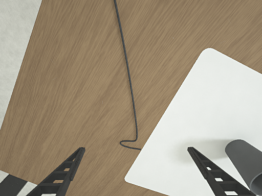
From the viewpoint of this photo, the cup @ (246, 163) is 27.3cm away.
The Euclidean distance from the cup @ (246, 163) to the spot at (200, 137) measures 9.6cm.
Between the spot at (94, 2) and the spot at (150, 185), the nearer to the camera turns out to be the spot at (94, 2).
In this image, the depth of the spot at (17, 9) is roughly 103.4cm.
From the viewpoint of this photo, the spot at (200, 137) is 33.2cm away.
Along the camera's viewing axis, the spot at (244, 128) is 32.0cm out.
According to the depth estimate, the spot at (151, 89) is 28.8cm from the camera.
